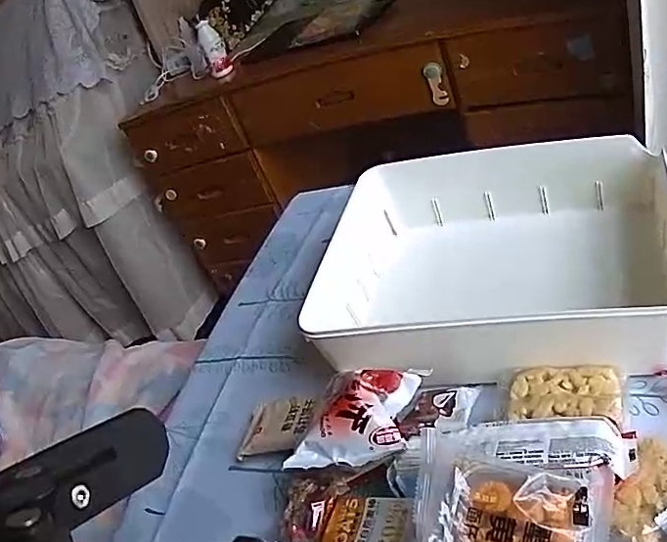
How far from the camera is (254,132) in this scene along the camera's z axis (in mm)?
1313

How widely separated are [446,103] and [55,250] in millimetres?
1196

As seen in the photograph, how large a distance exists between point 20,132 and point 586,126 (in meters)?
1.448

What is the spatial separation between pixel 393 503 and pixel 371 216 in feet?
1.081

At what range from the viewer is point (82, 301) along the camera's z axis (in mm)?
1766

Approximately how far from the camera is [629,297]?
1.575 ft

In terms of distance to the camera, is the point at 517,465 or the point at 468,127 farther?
the point at 468,127

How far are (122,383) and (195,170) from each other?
0.704 metres

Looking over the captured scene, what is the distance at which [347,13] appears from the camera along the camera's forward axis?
1.189 metres

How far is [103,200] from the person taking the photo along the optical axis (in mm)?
1508

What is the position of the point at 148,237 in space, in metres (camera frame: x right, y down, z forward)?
(-0.521, -0.106, 1.618)

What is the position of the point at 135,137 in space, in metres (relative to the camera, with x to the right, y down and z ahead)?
(-0.507, -0.340, 1.424)

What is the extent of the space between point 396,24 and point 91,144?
0.833 meters

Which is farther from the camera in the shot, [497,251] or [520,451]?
[497,251]

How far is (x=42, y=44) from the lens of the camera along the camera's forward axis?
1389 millimetres

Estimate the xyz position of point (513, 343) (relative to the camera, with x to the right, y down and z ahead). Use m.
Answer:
(0.132, 0.053, 0.422)

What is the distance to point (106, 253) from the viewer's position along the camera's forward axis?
1.586 meters

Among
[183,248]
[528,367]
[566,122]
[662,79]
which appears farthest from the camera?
[183,248]

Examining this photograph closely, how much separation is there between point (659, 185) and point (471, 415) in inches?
11.21

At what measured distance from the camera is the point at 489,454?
0.357 m

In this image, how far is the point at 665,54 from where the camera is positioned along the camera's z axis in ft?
2.267

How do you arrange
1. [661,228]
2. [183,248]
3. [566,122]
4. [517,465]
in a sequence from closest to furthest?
[517,465] < [661,228] < [566,122] < [183,248]
